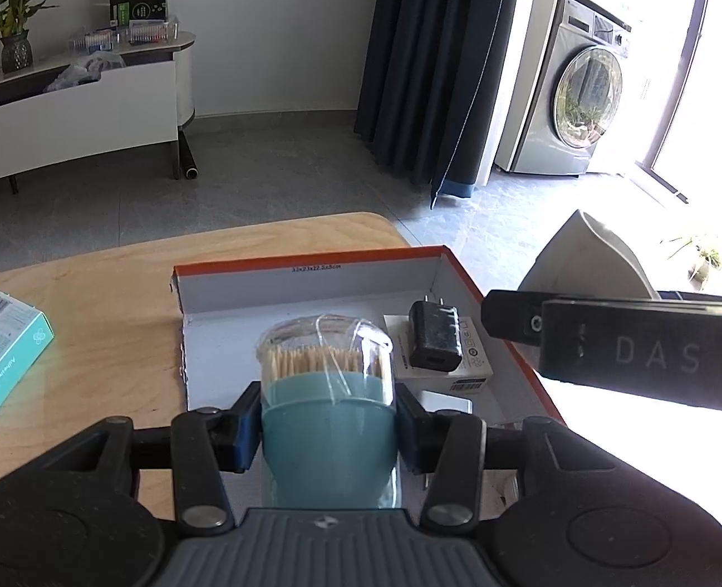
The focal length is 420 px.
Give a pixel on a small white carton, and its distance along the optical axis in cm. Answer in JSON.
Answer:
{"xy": [476, 363], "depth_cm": 28.9}

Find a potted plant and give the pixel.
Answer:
(11,24)

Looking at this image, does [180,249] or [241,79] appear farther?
[241,79]

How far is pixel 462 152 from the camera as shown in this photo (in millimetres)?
1194

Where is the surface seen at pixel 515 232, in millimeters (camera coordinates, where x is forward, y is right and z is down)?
(1279, 505, -197)

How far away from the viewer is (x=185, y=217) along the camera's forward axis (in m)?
1.049

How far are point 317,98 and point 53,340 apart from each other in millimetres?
1563

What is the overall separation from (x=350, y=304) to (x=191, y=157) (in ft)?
3.829

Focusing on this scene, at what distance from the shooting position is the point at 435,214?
49.57 inches

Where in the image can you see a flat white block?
(448, 402)

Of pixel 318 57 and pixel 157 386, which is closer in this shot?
pixel 157 386

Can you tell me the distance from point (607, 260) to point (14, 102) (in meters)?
1.173

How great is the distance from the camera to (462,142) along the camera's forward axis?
3.844ft

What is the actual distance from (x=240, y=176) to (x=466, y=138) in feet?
2.335

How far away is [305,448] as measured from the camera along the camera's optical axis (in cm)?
10.6

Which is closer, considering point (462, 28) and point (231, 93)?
point (462, 28)

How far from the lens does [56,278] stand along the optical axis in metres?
0.314

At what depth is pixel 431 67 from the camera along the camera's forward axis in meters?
1.131

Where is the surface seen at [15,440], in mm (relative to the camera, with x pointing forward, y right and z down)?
(198, -235, 102)

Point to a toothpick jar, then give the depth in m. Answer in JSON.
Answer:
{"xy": [328, 397], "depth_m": 0.111}

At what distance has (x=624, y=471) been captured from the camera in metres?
0.066

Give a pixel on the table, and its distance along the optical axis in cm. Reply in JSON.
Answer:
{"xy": [108, 308], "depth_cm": 30.3}
